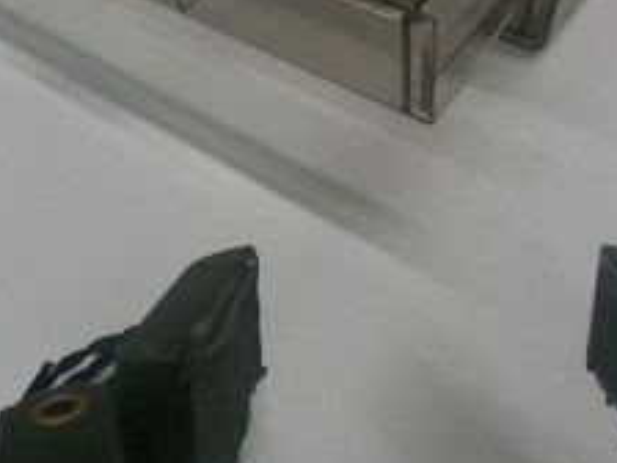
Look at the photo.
Looking through the camera, pixel (144, 334) is about 7.4 cm away.
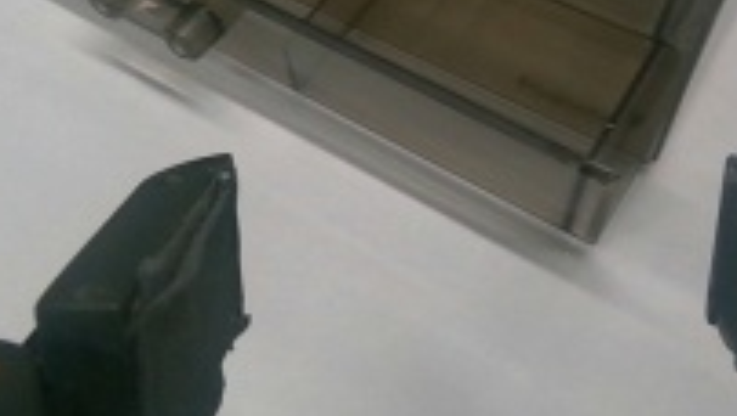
Looking through the camera, pixel (508, 242) is about 17.4 cm away.
